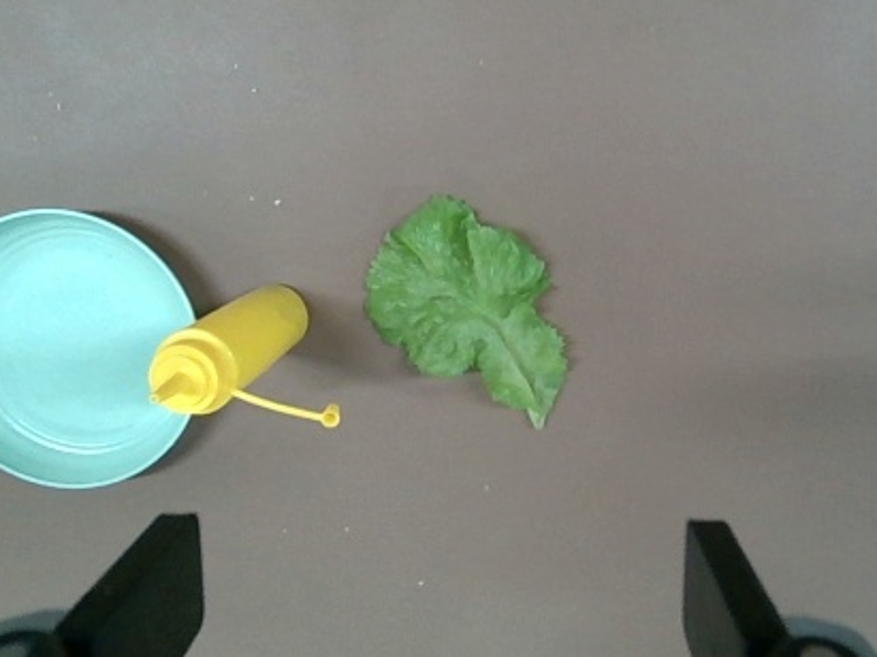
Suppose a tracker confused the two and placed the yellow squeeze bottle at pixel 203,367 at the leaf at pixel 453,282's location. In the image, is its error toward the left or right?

Right

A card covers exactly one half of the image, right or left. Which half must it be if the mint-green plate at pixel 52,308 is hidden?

Left

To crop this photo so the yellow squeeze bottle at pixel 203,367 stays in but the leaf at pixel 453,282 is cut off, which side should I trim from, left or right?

Right

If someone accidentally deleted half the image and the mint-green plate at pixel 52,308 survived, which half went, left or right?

Right

